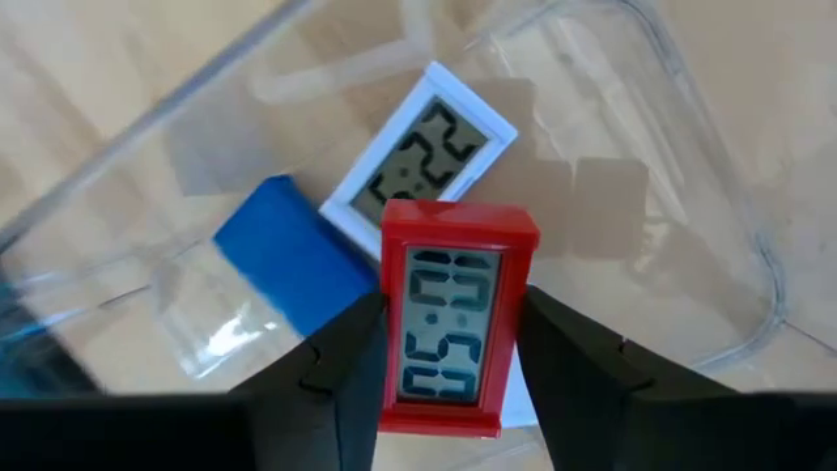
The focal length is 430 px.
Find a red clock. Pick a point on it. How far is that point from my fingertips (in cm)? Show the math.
Where the fingertips would meet: pixel (457, 306), depth ≈ 10.9 cm
Red clock: pixel (461, 246), depth ≈ 9.3 cm
Ahead = object depth - fingertip depth = 9.3 - 10.9 = -1.6 cm
Right of the fingertips ≈ -0.1 cm
Down from the fingertips ≈ -1.6 cm
Total distance = sqrt(ahead^2 + right^2 + down^2) = sqrt((-1.6)^2 + (-0.1)^2 + (-1.6)^2) = 2.3 cm
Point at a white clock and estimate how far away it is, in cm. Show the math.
Pixel: (446, 136)
Edge pixels: (356, 241), (477, 95)
Apparent span = sqrt((477 - 356)^2 + (241 - 95)^2) = 190 px
Physical span ≈ 6.2 cm
Depth = focal length * physical span / apparent span = 430 * 6.2 / 190 = 14.0 cm
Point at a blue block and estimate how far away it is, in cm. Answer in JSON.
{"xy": [294, 257], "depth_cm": 15.2}
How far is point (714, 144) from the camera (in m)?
0.141
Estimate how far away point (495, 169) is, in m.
0.154
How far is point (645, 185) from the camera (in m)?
0.148
